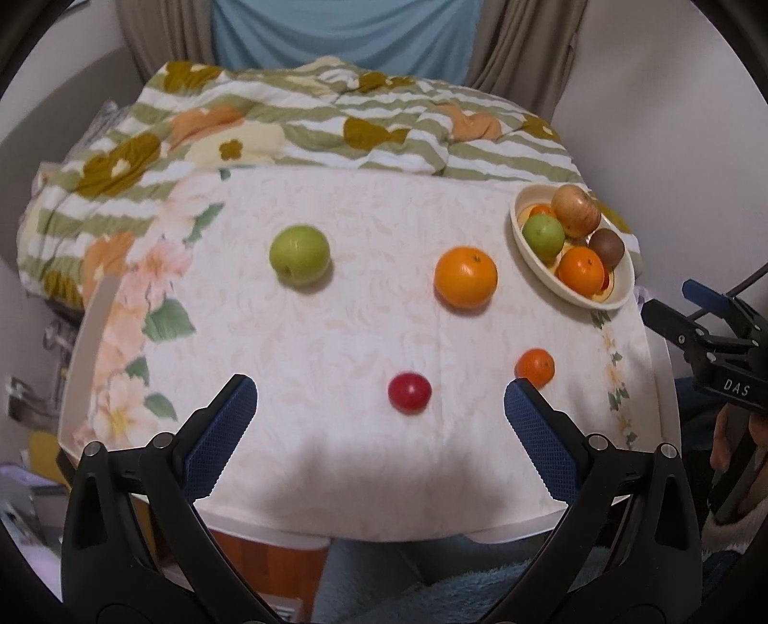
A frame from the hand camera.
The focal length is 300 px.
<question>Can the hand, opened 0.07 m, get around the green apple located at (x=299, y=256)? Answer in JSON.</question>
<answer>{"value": true}</answer>
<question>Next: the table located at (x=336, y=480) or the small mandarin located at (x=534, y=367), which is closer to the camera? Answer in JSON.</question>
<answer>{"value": "table"}</answer>
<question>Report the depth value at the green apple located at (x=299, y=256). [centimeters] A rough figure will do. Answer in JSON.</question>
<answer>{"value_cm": 24}</answer>
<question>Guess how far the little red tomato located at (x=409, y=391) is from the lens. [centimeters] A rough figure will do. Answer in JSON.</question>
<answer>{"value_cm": 21}</answer>
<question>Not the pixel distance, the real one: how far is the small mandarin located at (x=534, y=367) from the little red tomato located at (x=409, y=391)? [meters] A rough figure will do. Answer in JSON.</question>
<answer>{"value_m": 0.11}</answer>
